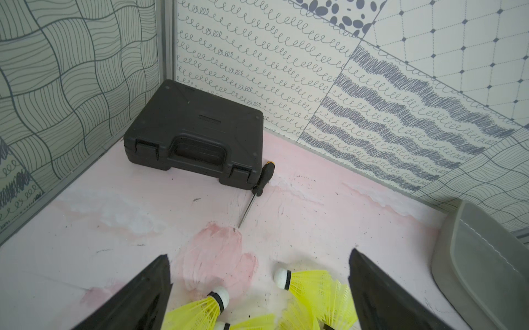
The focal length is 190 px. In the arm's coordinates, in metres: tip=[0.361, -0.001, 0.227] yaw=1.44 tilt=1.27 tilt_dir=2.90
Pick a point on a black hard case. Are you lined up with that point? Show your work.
Black hard case: pixel (193, 131)
Spot straight below the gripper: (209, 316)
Gap right in the image ~ -0.079 m
Gap up in the image ~ 0.242 m
Image right, in the arm's axes = (cos(yaw), sin(yaw)) = (cos(1.44), sin(1.44)) = (0.130, 0.991)
Image up, in the arm's axes = (-sin(yaw), cos(yaw)) = (-0.991, 0.130)
Move = gap right * image right + gap up * image up = -0.079 * (0.130, 0.991) + 0.242 * (-0.991, 0.130) = (-0.250, -0.047) m
Target = tip + move = (0.361, -0.001) + (-0.250, -0.047) = (0.111, -0.048) m
Distance to move = sqrt((-0.250)**2 + (-0.047)**2) = 0.254 m
Lined up (within 0.02 m)? 0.254 >= 0.02, so no
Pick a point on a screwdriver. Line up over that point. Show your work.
Screwdriver: pixel (267, 172)
Spot straight below the gripper: (209, 316)
Gap right in the image ~ 0.079 m
Gap up in the image ~ 0.229 m
Image right, in the arm's axes = (cos(yaw), sin(yaw)) = (cos(1.44), sin(1.44)) = (0.130, 0.991)
Image up, in the arm's axes = (-sin(yaw), cos(yaw)) = (-0.991, 0.130)
Move = gap right * image right + gap up * image up = 0.079 * (0.130, 0.991) + 0.229 * (-0.991, 0.130) = (-0.217, 0.108) m
Target = tip + move = (0.361, -0.001) + (-0.217, 0.108) = (0.144, 0.107) m
Distance to move = sqrt((-0.217)**2 + 0.108**2) = 0.242 m
Lined up before the move (within 0.02 m)? 0.242 >= 0.02, so no
